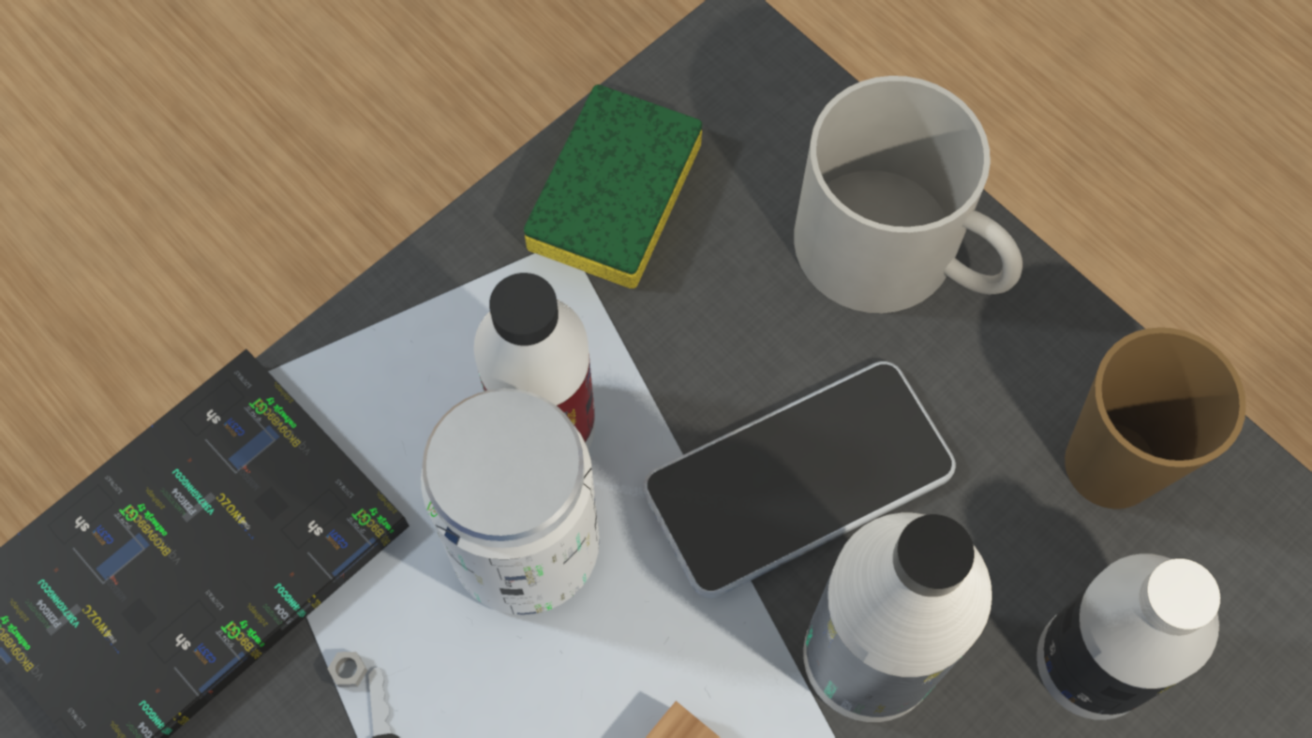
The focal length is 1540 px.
Quick one: depth of the bottle at [1129, 635], in centimetres? Digits only.
66.9
Quick one: depth of the mug at [896, 180], in centimetres? Digits only.
87.8
Quick one: depth of the phone at [797, 479], in centimetres? Digits only.
80.5
Quick one: depth of the surface at [1067, 184], in centimetres? Digits only.
160.4
